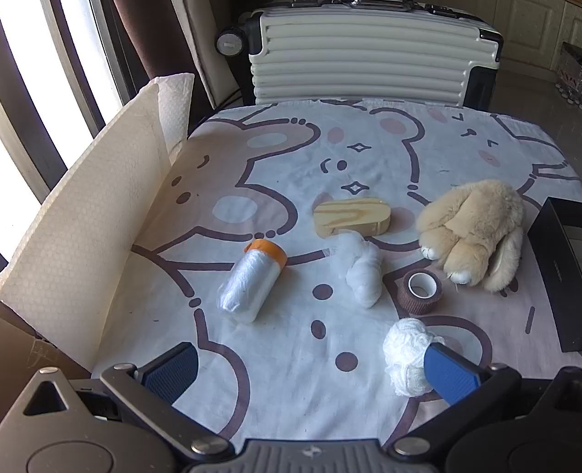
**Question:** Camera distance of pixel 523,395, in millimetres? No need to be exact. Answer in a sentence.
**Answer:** The camera is 74 mm from pixel 523,395.

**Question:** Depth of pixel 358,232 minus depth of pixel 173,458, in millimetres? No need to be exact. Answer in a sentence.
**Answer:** My estimate is 346 mm.

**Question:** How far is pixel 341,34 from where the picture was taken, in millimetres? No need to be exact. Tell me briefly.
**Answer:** Roughly 535 mm from the viewpoint.

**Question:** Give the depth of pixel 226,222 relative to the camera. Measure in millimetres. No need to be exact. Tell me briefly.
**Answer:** Roughly 452 mm from the viewpoint.

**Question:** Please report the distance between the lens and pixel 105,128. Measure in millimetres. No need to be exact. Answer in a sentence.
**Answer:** Its depth is about 398 mm.

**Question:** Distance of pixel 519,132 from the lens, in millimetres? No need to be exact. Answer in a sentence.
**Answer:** It's 552 mm away.

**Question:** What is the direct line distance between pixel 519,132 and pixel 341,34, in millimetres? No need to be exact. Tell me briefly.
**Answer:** Close to 392 mm.

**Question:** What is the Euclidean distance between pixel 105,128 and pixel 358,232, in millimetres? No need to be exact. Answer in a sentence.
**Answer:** It comes to 358 mm.

